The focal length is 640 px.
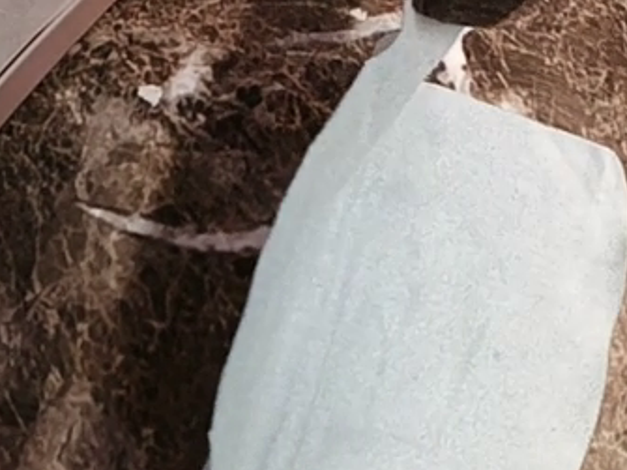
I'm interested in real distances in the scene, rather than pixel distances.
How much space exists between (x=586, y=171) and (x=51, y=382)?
13.8 centimetres

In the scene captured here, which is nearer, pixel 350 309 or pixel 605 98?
pixel 350 309

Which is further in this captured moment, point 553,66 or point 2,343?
point 553,66

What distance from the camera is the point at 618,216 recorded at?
0.154m

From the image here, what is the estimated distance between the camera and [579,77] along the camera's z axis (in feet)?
0.532

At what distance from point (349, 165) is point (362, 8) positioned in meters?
0.044

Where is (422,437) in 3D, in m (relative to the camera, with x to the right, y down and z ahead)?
(0.025, 0.044, 0.136)

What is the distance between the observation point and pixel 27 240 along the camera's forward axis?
5.26 inches

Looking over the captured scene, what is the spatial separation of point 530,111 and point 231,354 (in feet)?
0.315

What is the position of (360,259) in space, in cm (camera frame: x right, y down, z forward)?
(1.0, 0.5, 14.1)

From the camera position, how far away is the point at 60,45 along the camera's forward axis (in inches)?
5.38

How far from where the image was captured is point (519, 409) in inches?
5.53

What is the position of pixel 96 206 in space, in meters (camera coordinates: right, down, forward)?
(-0.048, -0.007, 0.137)

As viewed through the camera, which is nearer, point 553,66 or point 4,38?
point 4,38

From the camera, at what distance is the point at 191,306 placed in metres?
0.136

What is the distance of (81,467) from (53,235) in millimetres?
52

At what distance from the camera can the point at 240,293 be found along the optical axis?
0.452 ft

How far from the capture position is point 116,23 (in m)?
0.148

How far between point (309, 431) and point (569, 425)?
0.063 metres

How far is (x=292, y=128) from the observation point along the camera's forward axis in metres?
0.147
